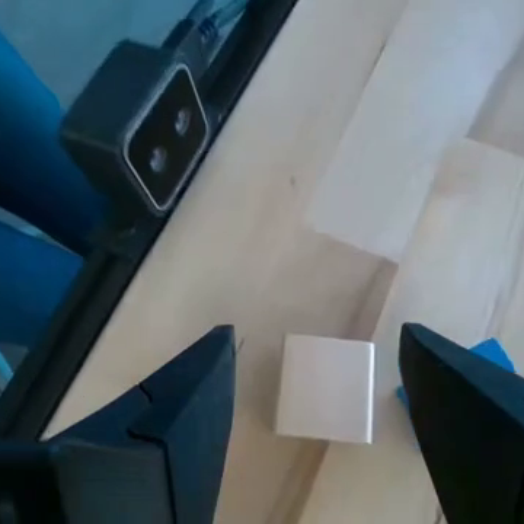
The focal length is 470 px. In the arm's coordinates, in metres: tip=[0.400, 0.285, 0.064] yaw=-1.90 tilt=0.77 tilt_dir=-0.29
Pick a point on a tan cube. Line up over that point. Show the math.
Tan cube: pixel (329, 389)
Spot straight below the gripper: (313, 375)
Gap right in the image ≈ 0.005 m
Gap up in the image ≈ -0.005 m
Image right, in the arm's axes = (cos(yaw), sin(yaw)) = (cos(-1.90), sin(-1.90)) = (-0.323, -0.946)
Image up, in the arm's axes = (-sin(yaw), cos(yaw)) = (0.946, -0.323)
Move = gap right · image right + gap up · image up = 0.005 · (-0.323, -0.946) + (-0.005) · (0.946, -0.323) = (-0.006, -0.003) m
New position = tip + move = (0.400, 0.285) + (-0.006, -0.003) = (0.394, 0.282) m
Length of the move = √((-0.006)² + (-0.003)²) = 0.007 m
Already lined up (within 0.02 m)? 0.007 < 0.02, so yes
